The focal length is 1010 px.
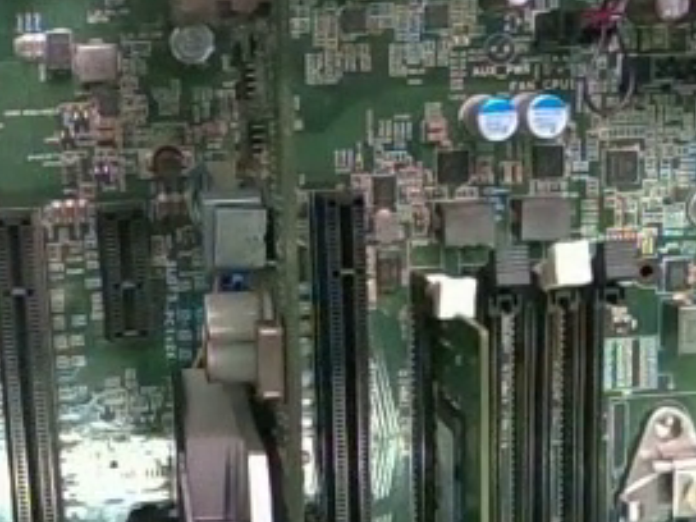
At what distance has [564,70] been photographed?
20.2cm

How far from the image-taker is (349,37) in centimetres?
19.3

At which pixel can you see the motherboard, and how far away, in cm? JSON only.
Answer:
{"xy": [589, 272], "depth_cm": 19.2}

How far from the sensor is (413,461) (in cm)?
20.9

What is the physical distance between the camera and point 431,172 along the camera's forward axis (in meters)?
0.201

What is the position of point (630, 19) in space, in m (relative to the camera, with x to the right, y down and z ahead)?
(0.052, -0.046, 0.199)

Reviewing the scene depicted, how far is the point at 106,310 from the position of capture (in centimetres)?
19.0

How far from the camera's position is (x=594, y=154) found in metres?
0.207

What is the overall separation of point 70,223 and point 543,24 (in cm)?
9.7

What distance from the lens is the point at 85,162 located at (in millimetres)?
187

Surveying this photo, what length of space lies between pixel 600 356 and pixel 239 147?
0.272ft

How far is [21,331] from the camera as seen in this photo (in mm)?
189

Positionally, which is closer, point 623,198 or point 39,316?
point 39,316

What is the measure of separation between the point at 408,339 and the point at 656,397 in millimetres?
53

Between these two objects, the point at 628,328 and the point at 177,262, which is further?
the point at 628,328

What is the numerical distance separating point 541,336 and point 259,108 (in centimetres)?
7.2

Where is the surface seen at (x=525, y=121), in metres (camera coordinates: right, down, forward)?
(0.033, -0.026, 0.197)
